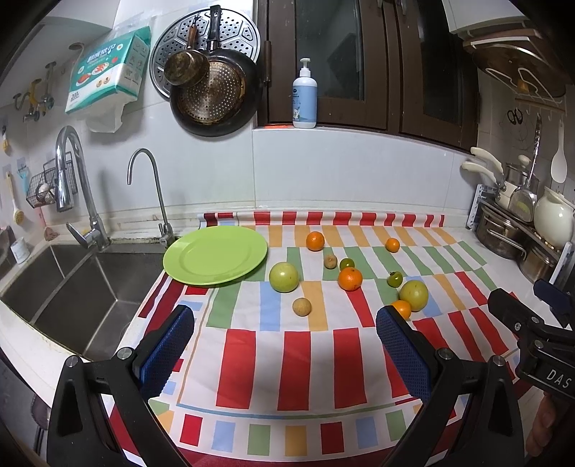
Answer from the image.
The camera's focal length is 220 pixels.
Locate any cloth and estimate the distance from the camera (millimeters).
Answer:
column 306, row 366, 242 mm
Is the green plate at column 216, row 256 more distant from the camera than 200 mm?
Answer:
yes
